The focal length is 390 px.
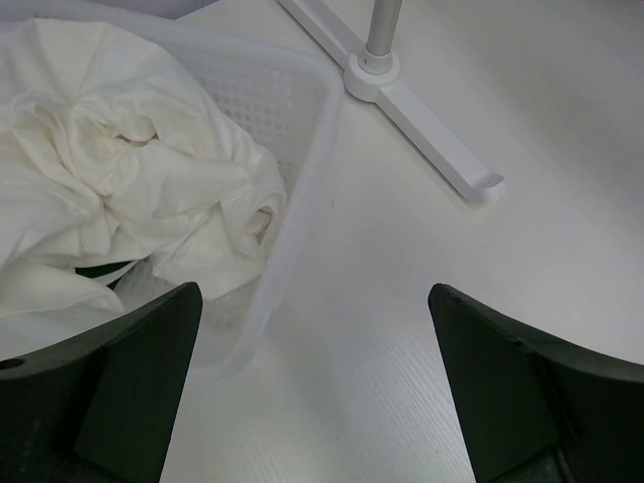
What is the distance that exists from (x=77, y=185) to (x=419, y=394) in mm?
316

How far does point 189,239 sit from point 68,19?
218 mm

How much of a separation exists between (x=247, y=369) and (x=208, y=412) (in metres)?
0.045

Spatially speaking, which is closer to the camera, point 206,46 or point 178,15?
point 206,46

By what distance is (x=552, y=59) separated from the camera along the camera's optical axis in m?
0.437

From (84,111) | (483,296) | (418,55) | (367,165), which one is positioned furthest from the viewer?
(418,55)

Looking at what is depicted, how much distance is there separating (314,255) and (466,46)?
0.303 meters

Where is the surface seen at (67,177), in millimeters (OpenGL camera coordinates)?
(-192, 51, -292)

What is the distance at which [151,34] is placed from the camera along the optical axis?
33.1cm

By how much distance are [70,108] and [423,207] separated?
307 mm

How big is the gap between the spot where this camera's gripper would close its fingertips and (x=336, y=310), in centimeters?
20.5

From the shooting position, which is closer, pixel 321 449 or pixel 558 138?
pixel 321 449

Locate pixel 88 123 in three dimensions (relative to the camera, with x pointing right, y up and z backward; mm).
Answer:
(-179, 92, -295)

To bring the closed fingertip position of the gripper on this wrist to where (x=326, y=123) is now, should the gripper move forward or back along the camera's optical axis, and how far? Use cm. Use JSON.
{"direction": "forward", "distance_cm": 14.6}

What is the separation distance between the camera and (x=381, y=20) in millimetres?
352

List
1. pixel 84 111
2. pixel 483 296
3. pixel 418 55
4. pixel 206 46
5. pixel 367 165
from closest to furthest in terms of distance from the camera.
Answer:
1. pixel 84 111
2. pixel 206 46
3. pixel 483 296
4. pixel 367 165
5. pixel 418 55

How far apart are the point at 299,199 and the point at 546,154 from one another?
28.1cm

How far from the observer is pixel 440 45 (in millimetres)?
447

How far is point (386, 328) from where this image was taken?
344mm

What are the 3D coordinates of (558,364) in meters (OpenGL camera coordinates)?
(0.045, -0.023, -0.074)

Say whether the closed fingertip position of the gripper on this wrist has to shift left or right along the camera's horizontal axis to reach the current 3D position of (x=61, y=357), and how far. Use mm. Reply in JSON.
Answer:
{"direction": "left", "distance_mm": 51}

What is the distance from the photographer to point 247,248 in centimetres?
32.3

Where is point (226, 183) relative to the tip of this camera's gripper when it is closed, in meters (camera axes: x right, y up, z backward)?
(-0.075, 0.068, -0.164)

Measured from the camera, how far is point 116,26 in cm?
33.3

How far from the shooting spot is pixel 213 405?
326 millimetres

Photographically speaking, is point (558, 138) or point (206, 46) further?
point (558, 138)

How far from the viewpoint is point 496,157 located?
397mm
